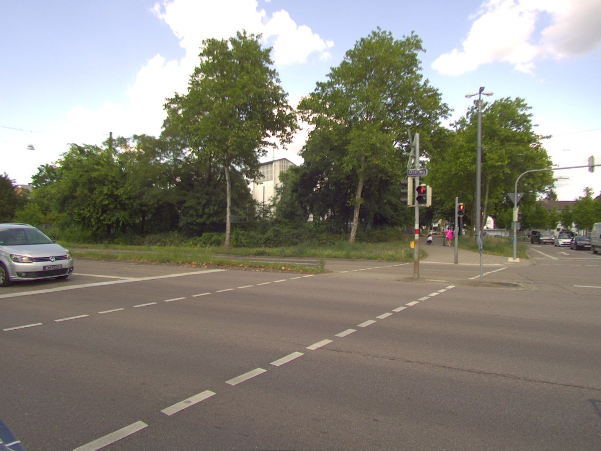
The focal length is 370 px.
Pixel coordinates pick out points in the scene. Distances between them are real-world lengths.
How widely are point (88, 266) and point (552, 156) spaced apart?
35561 millimetres

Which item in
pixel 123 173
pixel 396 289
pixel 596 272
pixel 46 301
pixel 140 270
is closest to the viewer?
pixel 46 301

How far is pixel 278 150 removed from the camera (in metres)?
25.6

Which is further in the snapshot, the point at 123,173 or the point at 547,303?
the point at 123,173

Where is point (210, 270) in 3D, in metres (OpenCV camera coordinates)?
(-3.26, 1.56, 13.36)

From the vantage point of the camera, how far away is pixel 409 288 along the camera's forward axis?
32.0 feet

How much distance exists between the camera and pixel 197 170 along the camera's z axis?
2912 centimetres

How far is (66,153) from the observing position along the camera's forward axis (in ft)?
108

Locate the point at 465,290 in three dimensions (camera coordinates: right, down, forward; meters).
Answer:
(4.08, 1.56, 9.56)

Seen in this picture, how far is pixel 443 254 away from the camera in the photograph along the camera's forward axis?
25.1 meters

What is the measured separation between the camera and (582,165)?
22.0 meters

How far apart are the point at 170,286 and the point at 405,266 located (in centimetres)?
1142

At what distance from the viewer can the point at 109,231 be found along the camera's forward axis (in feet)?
121

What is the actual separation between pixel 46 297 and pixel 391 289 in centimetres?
798

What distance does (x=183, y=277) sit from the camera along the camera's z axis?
37.3 feet

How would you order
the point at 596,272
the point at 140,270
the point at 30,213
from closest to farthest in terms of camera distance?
the point at 140,270
the point at 596,272
the point at 30,213

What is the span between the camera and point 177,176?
32735 mm

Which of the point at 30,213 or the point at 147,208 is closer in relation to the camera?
the point at 147,208

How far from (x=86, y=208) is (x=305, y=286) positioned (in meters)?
26.9

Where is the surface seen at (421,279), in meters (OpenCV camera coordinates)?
(3.62, 1.59, 11.51)

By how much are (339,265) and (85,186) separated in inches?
899

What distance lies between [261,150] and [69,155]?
1836 centimetres

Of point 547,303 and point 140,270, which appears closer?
point 547,303
